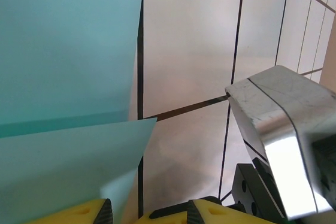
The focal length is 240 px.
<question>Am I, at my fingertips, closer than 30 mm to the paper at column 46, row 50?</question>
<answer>No</answer>
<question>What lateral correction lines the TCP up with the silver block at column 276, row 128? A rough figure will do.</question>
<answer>Should be 3 cm right.</answer>
